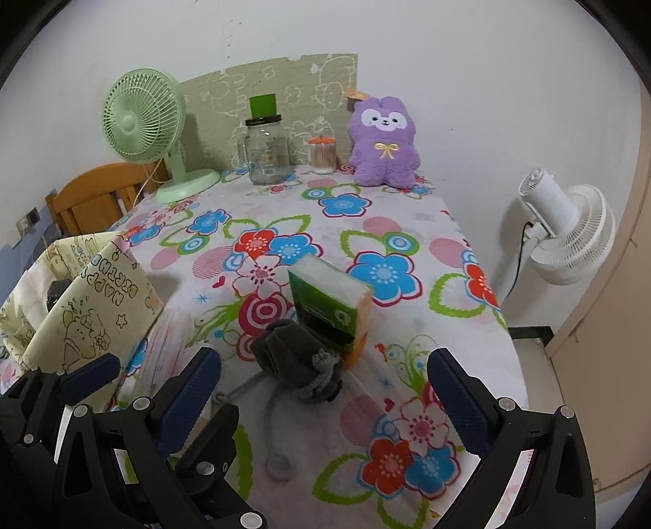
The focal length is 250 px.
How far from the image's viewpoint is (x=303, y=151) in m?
0.550

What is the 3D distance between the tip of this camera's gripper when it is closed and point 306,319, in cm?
4.3

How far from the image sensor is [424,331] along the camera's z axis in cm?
19.8

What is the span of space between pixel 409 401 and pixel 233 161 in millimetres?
651

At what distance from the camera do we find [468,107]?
1.341ft

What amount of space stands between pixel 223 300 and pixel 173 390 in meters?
0.169

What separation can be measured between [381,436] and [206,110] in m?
0.719

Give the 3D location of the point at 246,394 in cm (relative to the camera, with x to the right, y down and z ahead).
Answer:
(-5.6, 8.4, 16.2)

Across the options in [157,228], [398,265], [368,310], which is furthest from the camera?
[157,228]

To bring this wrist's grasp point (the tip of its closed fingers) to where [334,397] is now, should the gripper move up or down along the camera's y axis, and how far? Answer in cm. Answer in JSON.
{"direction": "down", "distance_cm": 3.8}

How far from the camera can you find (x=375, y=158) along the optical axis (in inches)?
16.08

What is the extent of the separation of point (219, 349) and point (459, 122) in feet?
2.103

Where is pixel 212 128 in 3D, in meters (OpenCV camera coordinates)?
(-0.285, -0.388, 0.518)

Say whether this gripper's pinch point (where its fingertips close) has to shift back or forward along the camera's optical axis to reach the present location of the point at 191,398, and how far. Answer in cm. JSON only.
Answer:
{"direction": "back", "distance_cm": 5.1}

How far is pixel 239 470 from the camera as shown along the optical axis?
119mm

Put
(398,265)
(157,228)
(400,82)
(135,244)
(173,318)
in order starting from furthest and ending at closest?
(400,82)
(157,228)
(135,244)
(398,265)
(173,318)

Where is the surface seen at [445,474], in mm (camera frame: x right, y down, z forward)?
(78, 125, 109)

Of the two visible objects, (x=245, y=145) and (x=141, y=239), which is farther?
(x=245, y=145)

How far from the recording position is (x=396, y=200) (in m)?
0.393

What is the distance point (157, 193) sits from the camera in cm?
48.0

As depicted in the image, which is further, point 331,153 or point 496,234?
point 496,234

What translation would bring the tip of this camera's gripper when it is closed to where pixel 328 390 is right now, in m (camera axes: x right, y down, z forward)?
(0.002, 0.030, 0.009)

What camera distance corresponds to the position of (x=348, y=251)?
0.938ft

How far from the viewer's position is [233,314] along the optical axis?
0.726 ft

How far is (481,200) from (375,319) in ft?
1.878

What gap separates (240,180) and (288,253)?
0.328 meters
